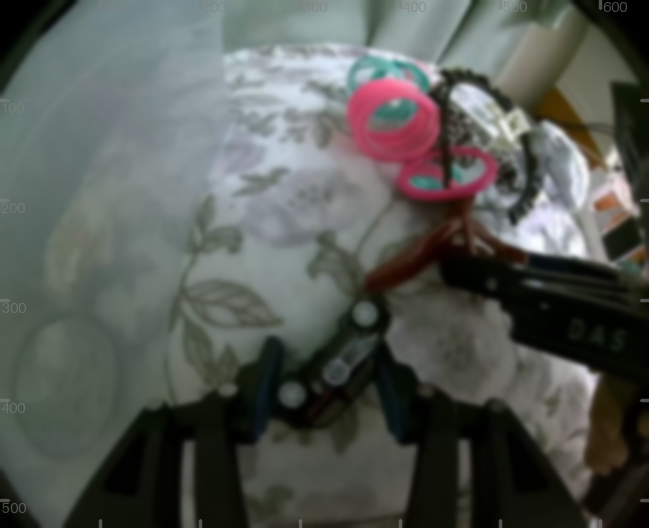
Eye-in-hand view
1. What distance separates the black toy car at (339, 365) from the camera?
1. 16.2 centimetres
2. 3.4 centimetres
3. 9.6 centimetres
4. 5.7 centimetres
3
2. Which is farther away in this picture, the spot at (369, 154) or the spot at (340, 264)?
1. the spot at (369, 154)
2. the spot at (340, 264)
1
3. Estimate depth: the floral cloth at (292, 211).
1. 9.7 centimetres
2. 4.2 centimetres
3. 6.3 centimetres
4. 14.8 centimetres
4
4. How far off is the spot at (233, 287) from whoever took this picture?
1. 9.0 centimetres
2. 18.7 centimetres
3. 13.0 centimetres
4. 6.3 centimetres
3
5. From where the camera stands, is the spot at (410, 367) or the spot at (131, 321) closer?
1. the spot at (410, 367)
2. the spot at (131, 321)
1
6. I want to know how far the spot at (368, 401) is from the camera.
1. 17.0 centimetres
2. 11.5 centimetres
2
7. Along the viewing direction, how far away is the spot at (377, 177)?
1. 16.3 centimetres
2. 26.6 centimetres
1
